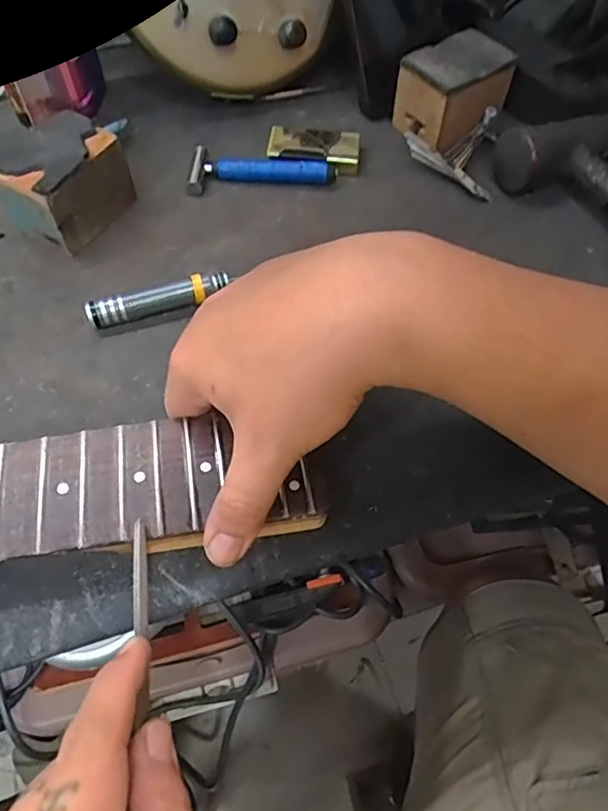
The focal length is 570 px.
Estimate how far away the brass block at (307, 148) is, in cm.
43.2
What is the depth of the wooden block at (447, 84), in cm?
44.0
